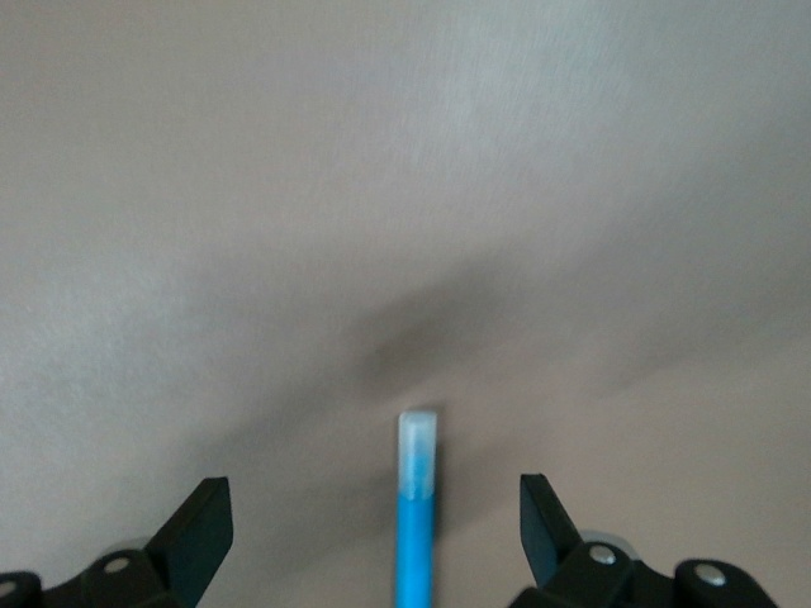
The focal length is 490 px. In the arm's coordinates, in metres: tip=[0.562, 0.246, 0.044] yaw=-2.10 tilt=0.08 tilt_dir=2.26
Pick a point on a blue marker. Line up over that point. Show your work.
Blue marker: pixel (418, 424)
Going straight down, the gripper lands at: (385, 422)
Error right in the image ≈ 0.015 m
Error up in the image ≈ 0.002 m
Image right, in the arm's axes = (cos(yaw), sin(yaw)) = (cos(-2.10), sin(-2.10)) = (-0.505, -0.863)
Image up, in the arm's axes = (-sin(yaw), cos(yaw)) = (0.863, -0.505)
Move = error right × image right + error up × image up = 0.015 × (-0.505, -0.863) + 0.002 × (0.863, -0.505) = (-0.006, -0.014) m
New position = tip + move = (0.562, 0.246) + (-0.006, -0.014) = (0.556, 0.232) m
Length of the move = √((-0.006)² + (-0.014)²) = 0.015 m
Already lined up (within 0.02 m)? 0.015 < 0.02, so yes
